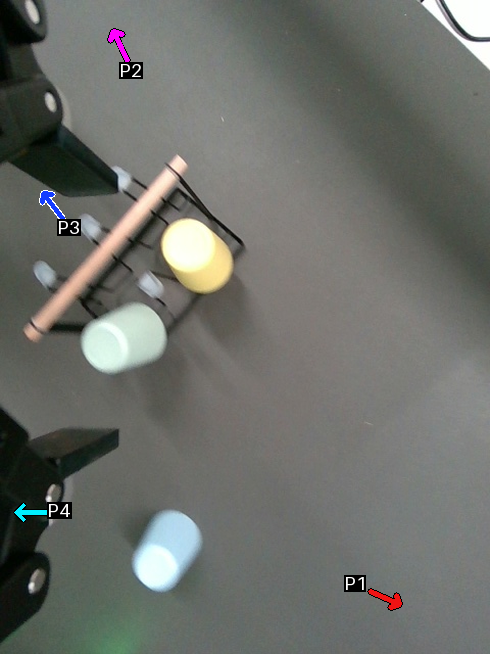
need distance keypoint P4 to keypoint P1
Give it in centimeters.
62.7
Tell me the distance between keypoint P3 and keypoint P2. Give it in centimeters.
26.8
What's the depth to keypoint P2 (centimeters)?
59.4
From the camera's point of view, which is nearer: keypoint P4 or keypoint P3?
keypoint P4
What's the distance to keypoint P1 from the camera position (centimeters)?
54.5
